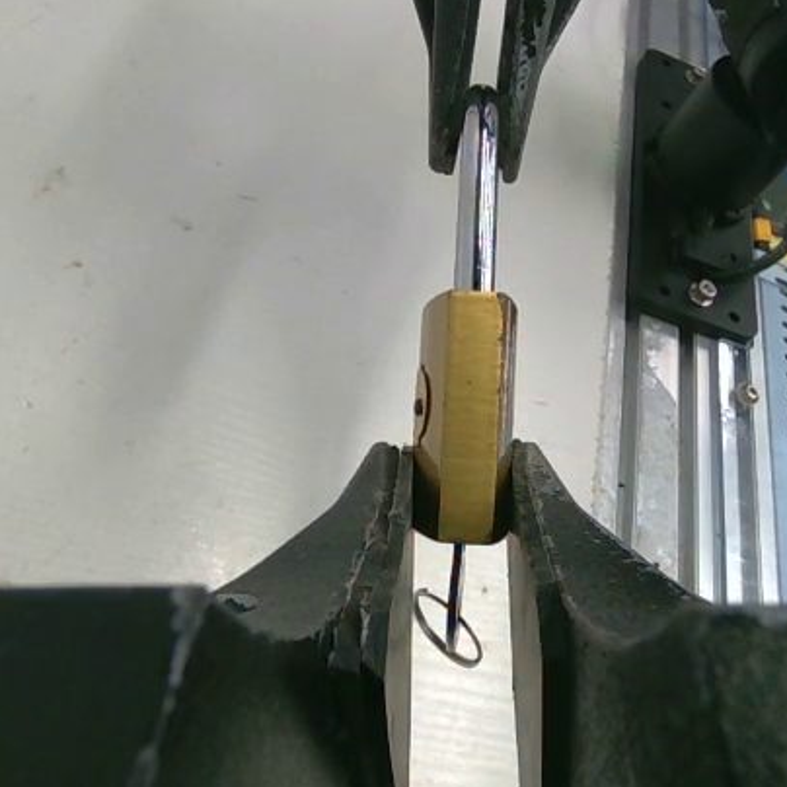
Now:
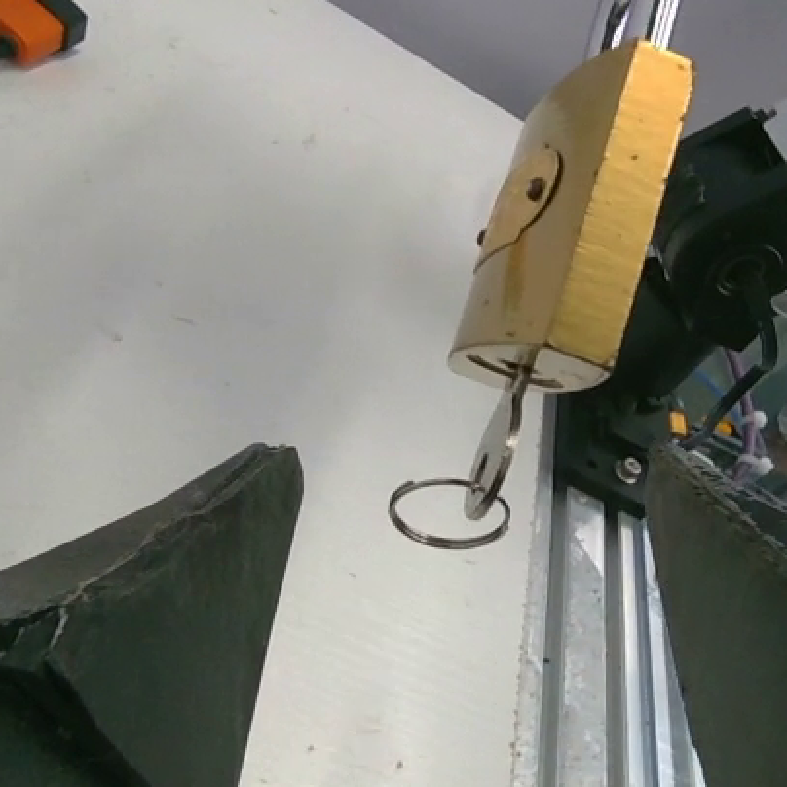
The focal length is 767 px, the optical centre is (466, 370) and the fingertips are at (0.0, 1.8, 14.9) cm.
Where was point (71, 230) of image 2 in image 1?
[126, 120]
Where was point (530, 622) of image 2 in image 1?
[603, 453]
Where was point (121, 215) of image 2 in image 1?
[171, 94]
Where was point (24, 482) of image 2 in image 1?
[133, 379]
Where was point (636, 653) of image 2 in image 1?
[708, 471]
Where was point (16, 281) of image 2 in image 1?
[87, 184]
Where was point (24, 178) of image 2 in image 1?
[72, 71]
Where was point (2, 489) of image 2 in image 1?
[116, 388]
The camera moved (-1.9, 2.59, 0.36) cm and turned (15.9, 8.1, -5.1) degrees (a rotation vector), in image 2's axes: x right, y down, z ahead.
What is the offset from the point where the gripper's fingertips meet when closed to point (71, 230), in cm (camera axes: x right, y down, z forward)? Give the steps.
In image 1: (126, 120)
Lens distortion: small
Without the rotation = (126, 120) rotated by (-15.9, -8.1, 5.1) degrees = (26, 298)
Parallax in y = 298 - 230 = 68 px
Pixels from centre = 298 - 370 = -72 px
Depth = (focal length · move down - pixels from centre · move ahead) / parallax = (767 · 2.59 - (-72) · 0.36) / 68 = (1986.53 - (-25.92)) / 68 = 2012.45 / 68 = 29.6 cm
Right of the camera ≈ -15.4 cm
Down from the camera ≈ -5.5 cm
From the fingertips = (right, down, depth) - fingertips = (-15.4, -5.5, 29.6) - (0.0, 1.8, 14.9) = (-15.4, -7.3, 14.7) cm
Would the fingertips close on that exact spot? no
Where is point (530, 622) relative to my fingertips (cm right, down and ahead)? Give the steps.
In image 1: (603, 453)
Lens distortion: small
Without the rotation = (603, 453) rotated by (-15.9, -8.1, 5.1) degrees = (480, 686)
Parallax in y = 686 - 622 = 64 px
Pixels from centre = 686 - 370 = 316 px
Depth = (focal length · move down - pixels from centre · move ahead) / parallax = (767 · 2.59 - 316 · 0.36) / 64 = (1986.53 - 113.76) / 64 = 1872.77 / 64 = 29.3 cm
Right of the camera = (x - centre x) · depth / focal length = (530 - 466) · 29.3 / 767 = 2.4 cm
Down from the camera = (y - centre y) · depth / focal length = (622 - 370) · 29.3 / 767 = 9.6 cm
From the fingertips = (right, down, depth) - fingertips = (2.4, 9.6, 29.3) - (0.0, 1.8, 14.9) = (2.4, 7.8, 14.4) cm
Would the fingertips close on that exact spot? no
